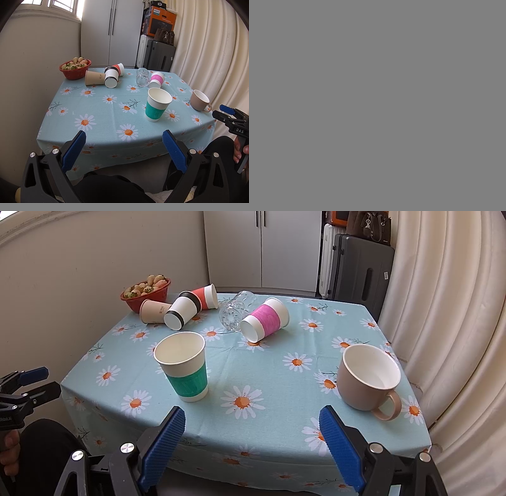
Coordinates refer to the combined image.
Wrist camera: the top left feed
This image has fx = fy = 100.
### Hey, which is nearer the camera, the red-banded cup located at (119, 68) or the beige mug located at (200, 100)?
The beige mug

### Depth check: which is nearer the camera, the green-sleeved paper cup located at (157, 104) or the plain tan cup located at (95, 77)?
The green-sleeved paper cup

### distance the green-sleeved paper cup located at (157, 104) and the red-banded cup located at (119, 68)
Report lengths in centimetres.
31.7 centimetres

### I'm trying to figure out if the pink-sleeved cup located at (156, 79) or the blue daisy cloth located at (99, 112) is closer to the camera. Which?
The blue daisy cloth

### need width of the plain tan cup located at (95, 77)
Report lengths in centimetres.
5.9 centimetres

